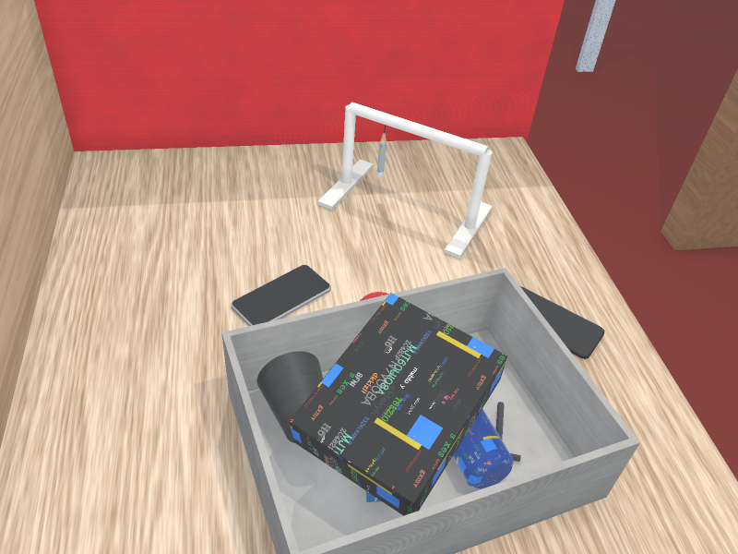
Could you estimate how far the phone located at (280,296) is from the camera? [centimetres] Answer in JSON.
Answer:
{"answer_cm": 103.1}
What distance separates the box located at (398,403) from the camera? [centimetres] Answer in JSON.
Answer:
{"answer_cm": 74.5}
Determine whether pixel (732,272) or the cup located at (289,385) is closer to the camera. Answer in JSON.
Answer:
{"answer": "cup located at (289,385)"}
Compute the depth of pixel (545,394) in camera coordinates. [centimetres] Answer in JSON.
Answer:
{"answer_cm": 90.1}
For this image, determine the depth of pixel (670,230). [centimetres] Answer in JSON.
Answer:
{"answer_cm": 235.2}
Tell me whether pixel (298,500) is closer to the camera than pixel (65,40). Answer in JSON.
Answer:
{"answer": true}
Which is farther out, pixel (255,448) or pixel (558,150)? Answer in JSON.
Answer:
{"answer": "pixel (558,150)"}
